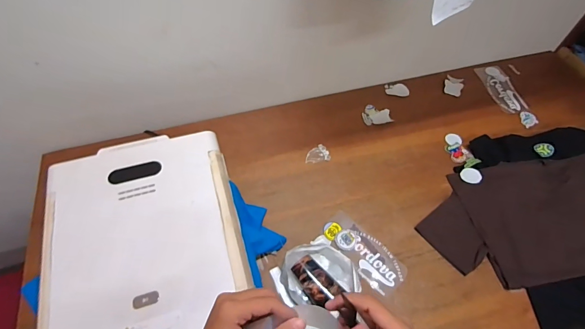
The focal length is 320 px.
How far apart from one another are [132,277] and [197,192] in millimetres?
219

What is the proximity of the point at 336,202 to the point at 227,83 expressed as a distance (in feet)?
1.905

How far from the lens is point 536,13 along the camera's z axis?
1.279m

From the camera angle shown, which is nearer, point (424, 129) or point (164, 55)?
point (164, 55)

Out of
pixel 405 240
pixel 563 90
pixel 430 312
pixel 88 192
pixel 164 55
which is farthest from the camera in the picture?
pixel 563 90

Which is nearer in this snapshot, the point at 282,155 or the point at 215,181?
the point at 215,181

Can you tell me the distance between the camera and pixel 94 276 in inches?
25.29

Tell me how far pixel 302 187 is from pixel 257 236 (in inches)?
8.17

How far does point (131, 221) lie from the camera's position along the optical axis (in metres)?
0.710

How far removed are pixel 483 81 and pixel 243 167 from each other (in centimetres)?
99.6

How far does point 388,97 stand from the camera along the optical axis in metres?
1.200

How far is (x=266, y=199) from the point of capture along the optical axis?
0.951 metres

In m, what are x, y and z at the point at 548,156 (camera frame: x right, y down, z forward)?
(0.824, -0.024, 1.028)

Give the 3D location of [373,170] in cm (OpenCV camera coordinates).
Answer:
(26.2, 1.9, 103.4)

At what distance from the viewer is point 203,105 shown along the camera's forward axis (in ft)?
3.842

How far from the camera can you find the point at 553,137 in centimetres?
107.8

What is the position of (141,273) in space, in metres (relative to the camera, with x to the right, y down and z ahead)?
(-0.312, 0.225, 0.661)

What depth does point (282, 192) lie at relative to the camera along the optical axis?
3.166ft

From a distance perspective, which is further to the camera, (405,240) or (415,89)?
(415,89)

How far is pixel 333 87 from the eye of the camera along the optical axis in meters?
1.257

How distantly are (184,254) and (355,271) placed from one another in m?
0.414

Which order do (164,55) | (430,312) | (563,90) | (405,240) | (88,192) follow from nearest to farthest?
(88,192)
(430,312)
(405,240)
(164,55)
(563,90)

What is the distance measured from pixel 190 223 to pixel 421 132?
81.8 centimetres
